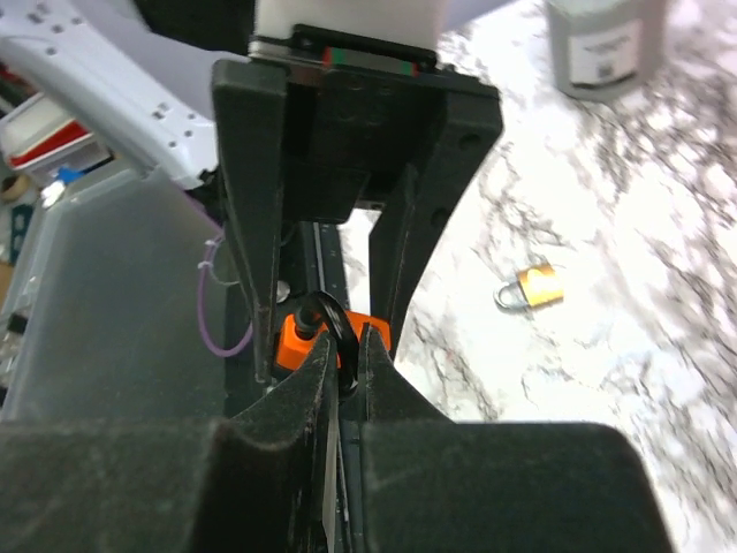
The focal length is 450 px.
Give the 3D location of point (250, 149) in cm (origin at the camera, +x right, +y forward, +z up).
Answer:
(-3.8, 14.2, 4.1)

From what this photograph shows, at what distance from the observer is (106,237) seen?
736 mm

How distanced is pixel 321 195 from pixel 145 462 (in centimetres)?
17.6

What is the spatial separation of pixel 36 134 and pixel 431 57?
82.46 inches

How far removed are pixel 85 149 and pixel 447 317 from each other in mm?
1921

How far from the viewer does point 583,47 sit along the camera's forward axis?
43.4 centimetres

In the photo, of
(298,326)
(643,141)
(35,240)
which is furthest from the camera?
(35,240)

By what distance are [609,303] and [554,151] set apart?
184 millimetres

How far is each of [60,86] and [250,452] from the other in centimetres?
45.5

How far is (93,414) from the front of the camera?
22.22 inches

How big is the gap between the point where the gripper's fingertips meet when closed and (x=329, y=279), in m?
0.38

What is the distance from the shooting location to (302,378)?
0.10 m

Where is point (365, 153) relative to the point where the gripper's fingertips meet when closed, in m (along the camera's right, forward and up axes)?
(0.004, 0.025, 0.068)

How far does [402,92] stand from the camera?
0.483 ft

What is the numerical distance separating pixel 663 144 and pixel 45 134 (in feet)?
6.67

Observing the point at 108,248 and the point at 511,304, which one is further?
the point at 108,248

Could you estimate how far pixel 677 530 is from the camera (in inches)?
12.00

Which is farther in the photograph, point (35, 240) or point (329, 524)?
point (35, 240)

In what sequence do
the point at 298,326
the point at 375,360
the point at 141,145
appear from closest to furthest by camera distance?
the point at 375,360 < the point at 298,326 < the point at 141,145

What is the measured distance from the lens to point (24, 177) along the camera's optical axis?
2386mm

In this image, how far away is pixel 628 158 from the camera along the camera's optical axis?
447 mm

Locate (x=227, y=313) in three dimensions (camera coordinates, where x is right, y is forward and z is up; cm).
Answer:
(-17.6, 55.3, -4.3)

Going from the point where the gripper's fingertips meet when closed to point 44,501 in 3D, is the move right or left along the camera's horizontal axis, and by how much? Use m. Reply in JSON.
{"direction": "left", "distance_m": 0.016}

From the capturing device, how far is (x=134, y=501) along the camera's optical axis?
3.0 cm

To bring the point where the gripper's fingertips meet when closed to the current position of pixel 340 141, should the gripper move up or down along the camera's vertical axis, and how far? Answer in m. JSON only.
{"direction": "up", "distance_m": 0.070}

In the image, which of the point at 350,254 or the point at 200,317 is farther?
the point at 200,317

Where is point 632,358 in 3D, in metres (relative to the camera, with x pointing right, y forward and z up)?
(0.212, 0.363, -0.065)
